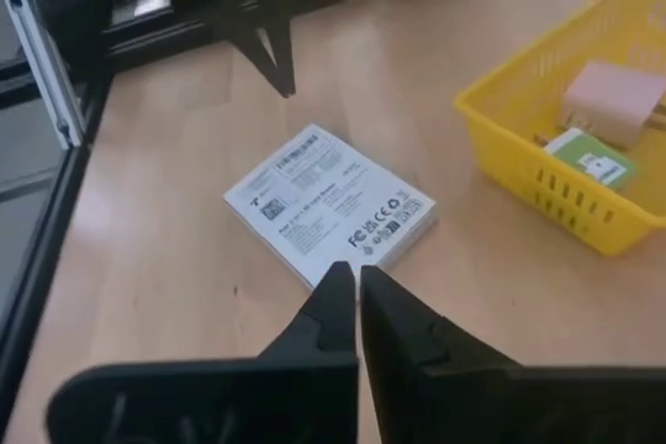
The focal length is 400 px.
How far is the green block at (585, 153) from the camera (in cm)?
18.5
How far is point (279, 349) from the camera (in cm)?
6.1
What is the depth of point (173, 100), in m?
0.375
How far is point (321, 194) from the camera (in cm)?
24.8
